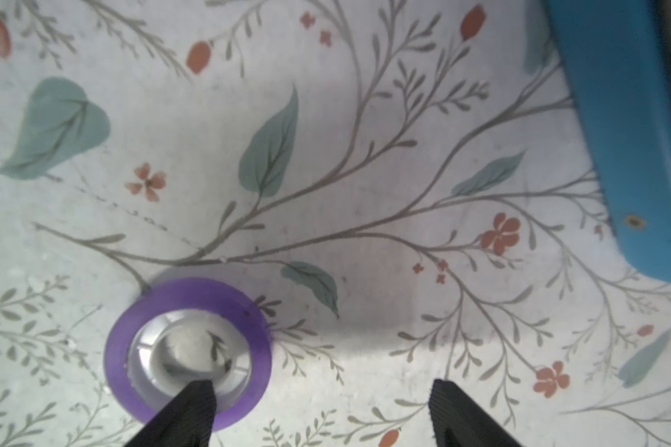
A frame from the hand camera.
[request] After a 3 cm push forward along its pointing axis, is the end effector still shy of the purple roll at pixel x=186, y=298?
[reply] nope
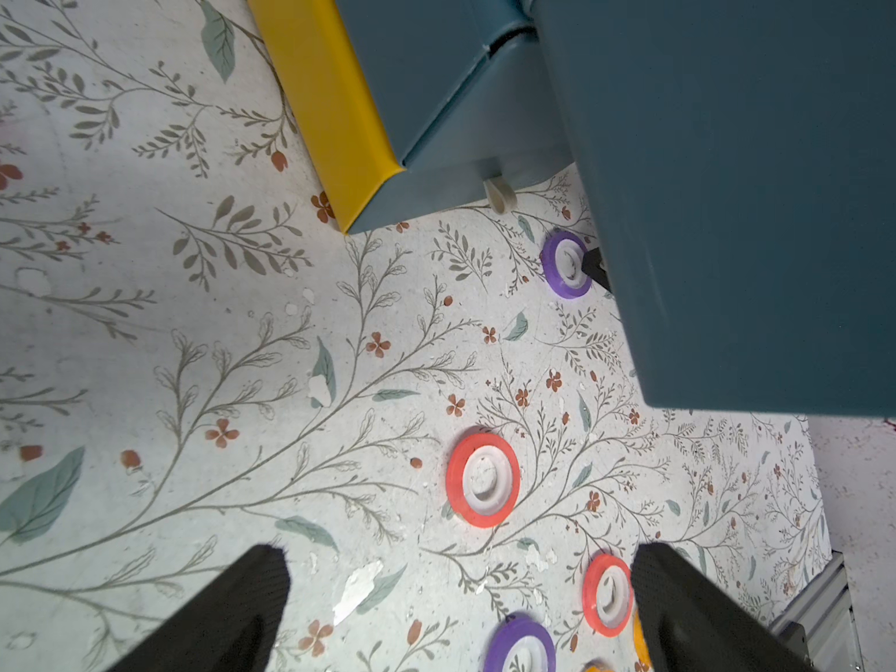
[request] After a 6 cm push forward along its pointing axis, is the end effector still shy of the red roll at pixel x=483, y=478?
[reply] yep
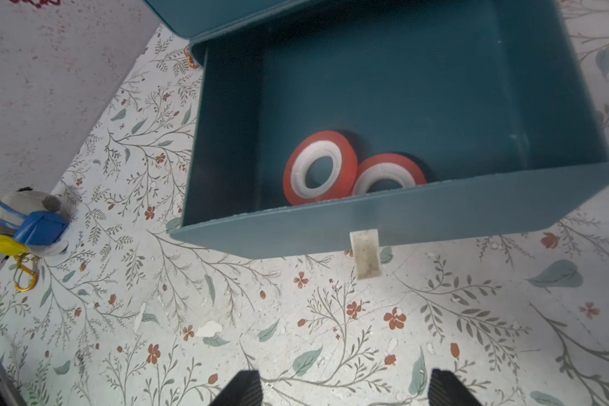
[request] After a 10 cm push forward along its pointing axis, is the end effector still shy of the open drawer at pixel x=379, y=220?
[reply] nope
